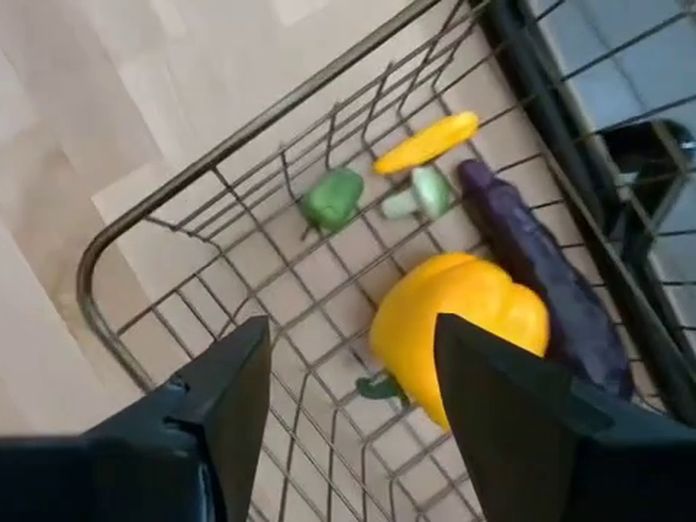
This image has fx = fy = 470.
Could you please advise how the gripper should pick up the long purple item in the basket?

Gently, around its middle.

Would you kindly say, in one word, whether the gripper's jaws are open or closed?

Open

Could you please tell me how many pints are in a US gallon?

Eight pints

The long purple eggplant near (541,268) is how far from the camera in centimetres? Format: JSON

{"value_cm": 25.7}

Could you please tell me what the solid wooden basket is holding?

The basket is actually made of metal wire rather than solid wood, and it holds several vegetable-like items.

